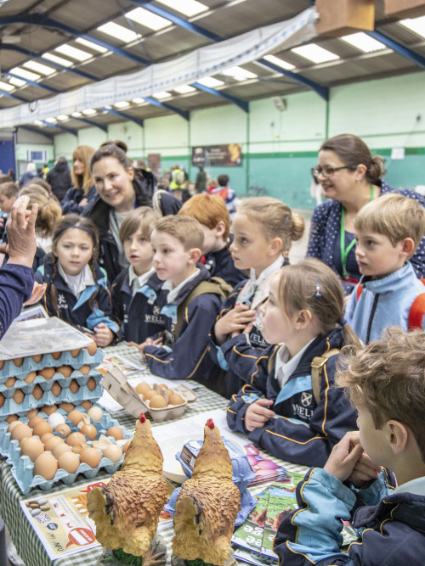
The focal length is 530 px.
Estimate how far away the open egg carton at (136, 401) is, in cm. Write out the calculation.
Edges: (101, 382), (182, 414)
True size: about 31.9 cm
Apparent size = sqrt((182 - 101)^2 + (414 - 382)^2) = 87 px
Depth = focal length * true size / apparent size = 530 * 31.9 / 87 = 194.3 cm
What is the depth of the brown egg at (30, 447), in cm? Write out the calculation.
Edges: (38, 437), (21, 455)
True size: about 7.0 cm
Apparent size = sqrt((38 - 21)^2 + (455 - 437)^2) = 25 px
Depth = focal length * true size / apparent size = 530 * 7.0 / 25 = 148.4 cm
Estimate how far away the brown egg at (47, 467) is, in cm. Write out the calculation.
Edges: (51, 453), (40, 475)
True size: about 6.9 cm
Apparent size = sqrt((51 - 40)^2 + (475 - 453)^2) = 25 px
Depth = focal length * true size / apparent size = 530 * 6.9 / 25 = 146.3 cm
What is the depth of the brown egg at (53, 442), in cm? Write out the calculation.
Edges: (43, 443), (65, 443)
True size: about 6.5 cm
Apparent size = 65 - 43 = 22 px
Depth = focal length * true size / apparent size = 530 * 6.5 / 22 = 156.6 cm
